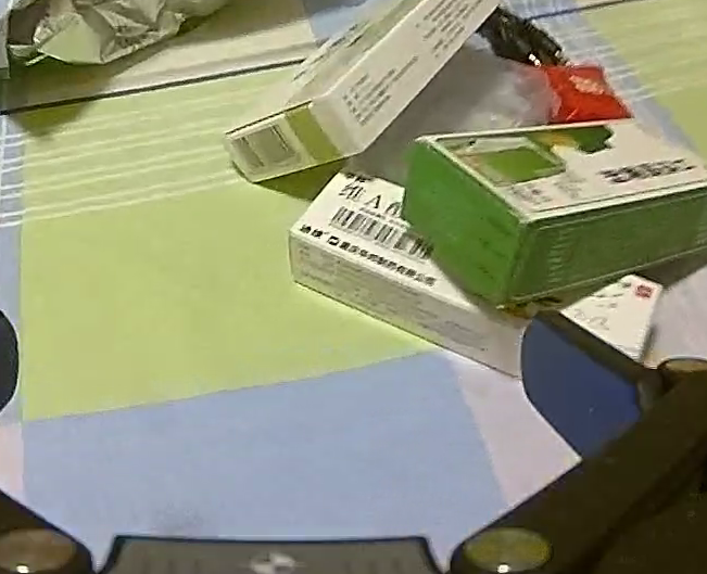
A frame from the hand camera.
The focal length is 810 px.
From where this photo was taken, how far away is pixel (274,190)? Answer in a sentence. Pixel (274,190) sits 33cm from the camera.
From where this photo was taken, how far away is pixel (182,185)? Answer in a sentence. Pixel (182,185) sits 33cm from the camera.
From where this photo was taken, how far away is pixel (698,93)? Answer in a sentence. Pixel (698,93) sits 36cm from the camera.
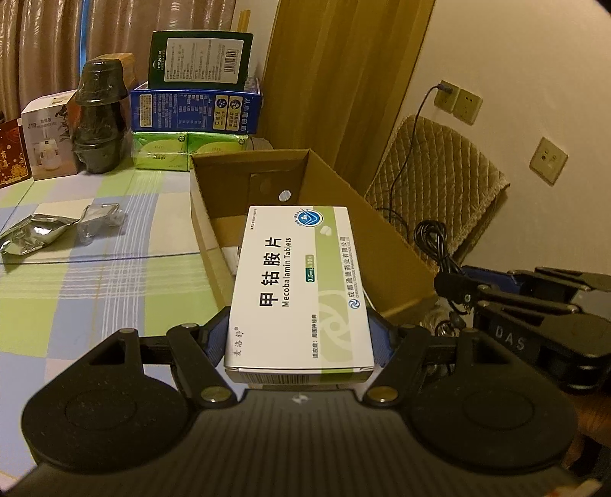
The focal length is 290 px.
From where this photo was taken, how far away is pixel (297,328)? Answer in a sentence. Pixel (297,328) sits 13cm from the camera.
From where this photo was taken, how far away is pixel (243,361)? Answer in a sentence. Pixel (243,361) sits 12cm from the camera.
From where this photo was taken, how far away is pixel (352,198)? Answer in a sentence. Pixel (352,198) sits 41cm from the camera.
